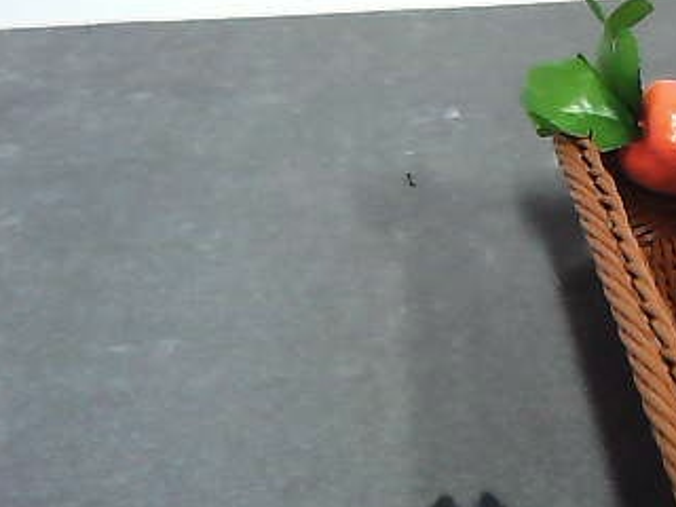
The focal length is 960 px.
viewer distance to the surface at (508, 159) (meters) = 0.50
the surface at (222, 362) vs the surface at (336, 203) closest = surface at (222, 362)
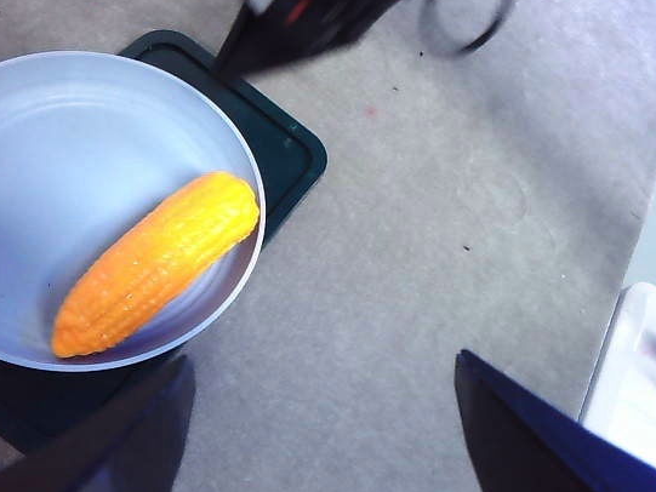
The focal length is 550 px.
viewer distance to the surface at (483, 0) (meters) = 0.55
the surface at (46, 83) vs the surface at (542, 387) closest = surface at (46, 83)
